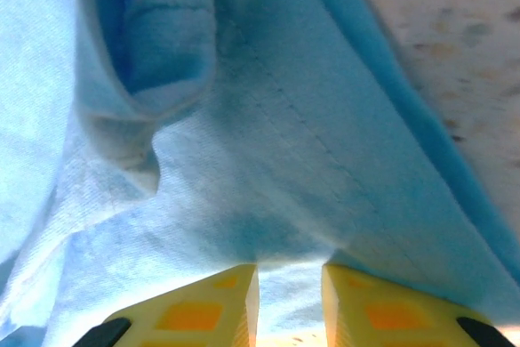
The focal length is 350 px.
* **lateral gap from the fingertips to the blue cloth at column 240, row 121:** 12 mm left
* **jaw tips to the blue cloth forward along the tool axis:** 6 mm
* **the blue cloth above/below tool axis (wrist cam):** 43 mm up
